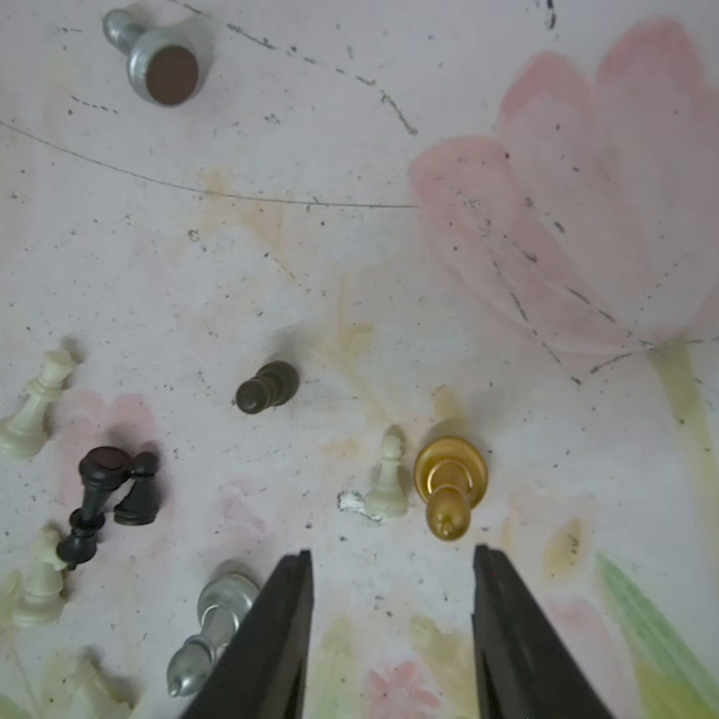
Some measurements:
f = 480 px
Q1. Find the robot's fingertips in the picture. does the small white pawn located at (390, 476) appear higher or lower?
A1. higher

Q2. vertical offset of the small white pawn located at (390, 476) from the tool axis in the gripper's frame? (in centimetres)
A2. down by 3.9 centimetres

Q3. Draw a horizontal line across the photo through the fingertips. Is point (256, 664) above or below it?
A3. below

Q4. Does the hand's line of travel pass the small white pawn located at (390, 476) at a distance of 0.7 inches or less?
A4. no

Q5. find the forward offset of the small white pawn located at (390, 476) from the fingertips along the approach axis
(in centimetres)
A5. 6.4 centimetres

